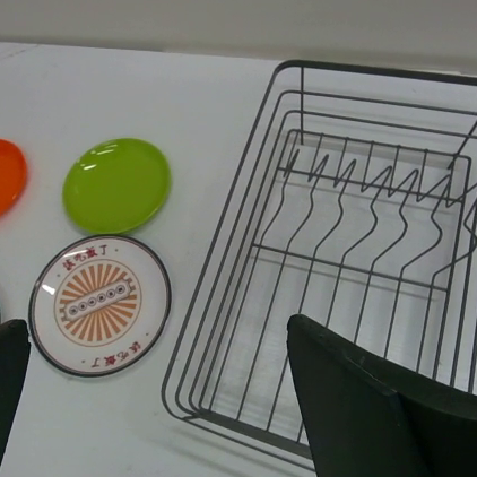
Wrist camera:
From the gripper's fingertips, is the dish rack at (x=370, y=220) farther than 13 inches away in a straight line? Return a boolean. True
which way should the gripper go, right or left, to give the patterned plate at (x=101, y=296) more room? right
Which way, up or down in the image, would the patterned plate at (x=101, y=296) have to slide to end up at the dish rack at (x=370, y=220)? up
